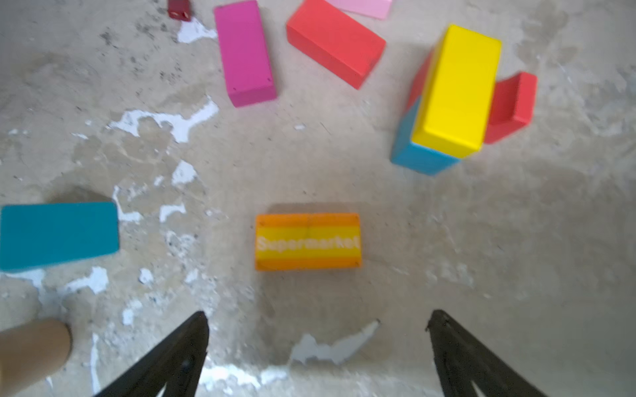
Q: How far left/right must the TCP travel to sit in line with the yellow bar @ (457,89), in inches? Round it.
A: Estimate: 3 inches right.
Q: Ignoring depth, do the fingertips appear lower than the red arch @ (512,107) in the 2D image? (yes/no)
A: Yes.
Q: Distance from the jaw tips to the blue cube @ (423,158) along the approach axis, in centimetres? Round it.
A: Approximately 6 centimetres.
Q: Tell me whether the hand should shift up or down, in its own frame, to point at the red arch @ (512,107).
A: It's up.
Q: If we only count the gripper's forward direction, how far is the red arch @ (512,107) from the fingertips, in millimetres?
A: It's 69 millimetres.
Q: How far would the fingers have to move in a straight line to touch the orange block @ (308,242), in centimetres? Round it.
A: 4 centimetres in a straight line.
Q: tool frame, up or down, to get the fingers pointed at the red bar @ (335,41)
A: Move up.
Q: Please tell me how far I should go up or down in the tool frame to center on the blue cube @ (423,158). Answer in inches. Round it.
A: Move the gripper 2 inches up.
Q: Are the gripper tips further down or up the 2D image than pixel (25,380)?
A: In the 2D image, the gripper tips appear further up.
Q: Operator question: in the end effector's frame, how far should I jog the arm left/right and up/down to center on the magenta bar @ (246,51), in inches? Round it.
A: Shift 2 inches left and 4 inches up.
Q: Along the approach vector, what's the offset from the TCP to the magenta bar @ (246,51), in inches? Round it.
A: About 4 inches along the axis.
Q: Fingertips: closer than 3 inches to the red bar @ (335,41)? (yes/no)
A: No.
